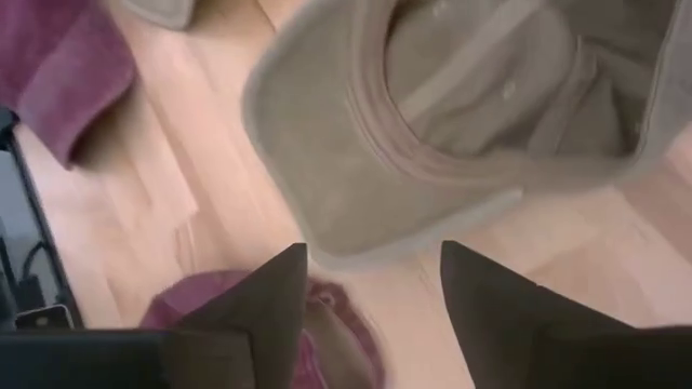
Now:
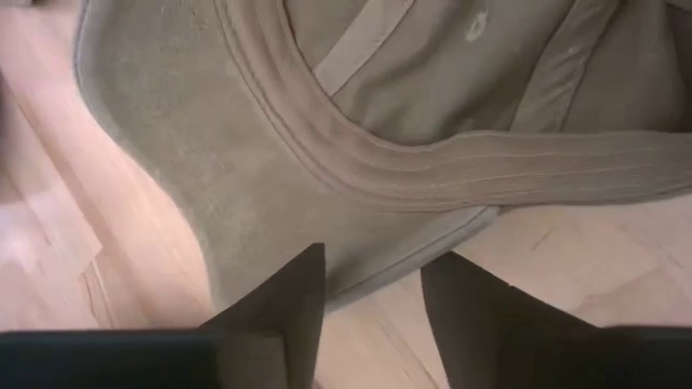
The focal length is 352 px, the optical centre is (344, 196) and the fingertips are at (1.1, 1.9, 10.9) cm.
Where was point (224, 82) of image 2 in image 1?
[338, 112]
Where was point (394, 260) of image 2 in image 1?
[448, 223]
